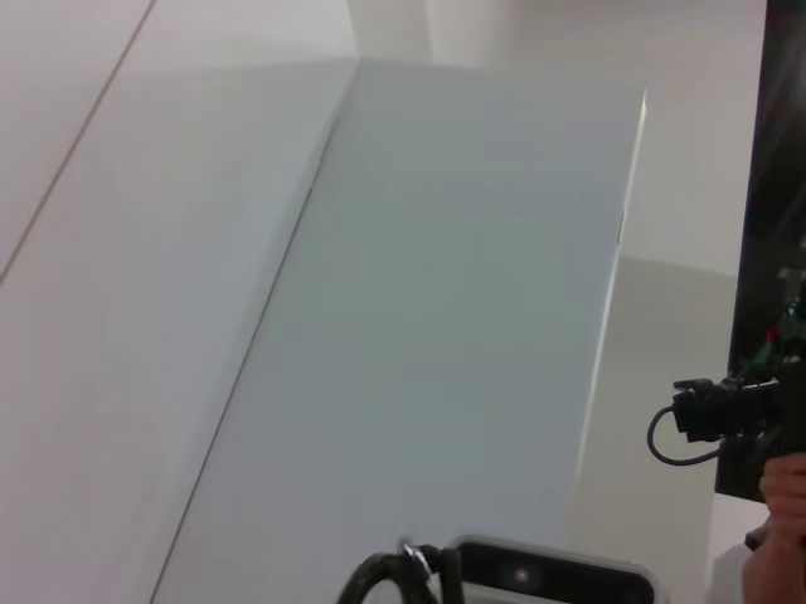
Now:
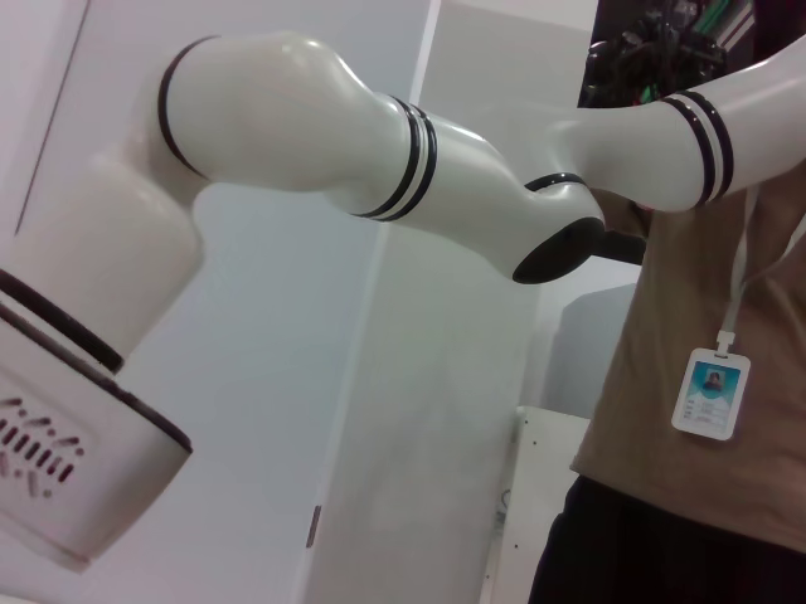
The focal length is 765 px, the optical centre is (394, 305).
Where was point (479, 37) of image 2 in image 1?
[618, 280]
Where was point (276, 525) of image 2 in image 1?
out of view
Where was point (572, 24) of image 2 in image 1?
[715, 267]
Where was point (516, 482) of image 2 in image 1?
out of view
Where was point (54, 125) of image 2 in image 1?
[238, 384]
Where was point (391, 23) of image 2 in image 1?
[569, 285]
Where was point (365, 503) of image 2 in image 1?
out of view
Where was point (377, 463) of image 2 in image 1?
out of view
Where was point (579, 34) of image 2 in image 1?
[724, 277]
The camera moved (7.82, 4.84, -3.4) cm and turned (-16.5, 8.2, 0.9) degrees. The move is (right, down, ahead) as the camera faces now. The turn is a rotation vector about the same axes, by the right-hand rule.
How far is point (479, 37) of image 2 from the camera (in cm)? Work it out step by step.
In image 1: (618, 280)
Lens distortion: small
Corrected for the turn = (618, 280) rotated by (16.5, -8.2, -0.9) degrees = (509, 52)
Shift in x = 509 - 479 = 30 px
Pixels from centre = 509 - 394 = 115 px
Depth = (focal length * move right - pixels from centre * move ahead) / shift = (765 * 7.82 - 115 * (-3.4)) / 30 = (5982.3 - (-391)) / 30 = 6373.3 / 30 = 212.4 cm
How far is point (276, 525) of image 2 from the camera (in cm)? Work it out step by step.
In image 1: out of view, so can't triangulate
Depth by eye ~ 81.7 cm
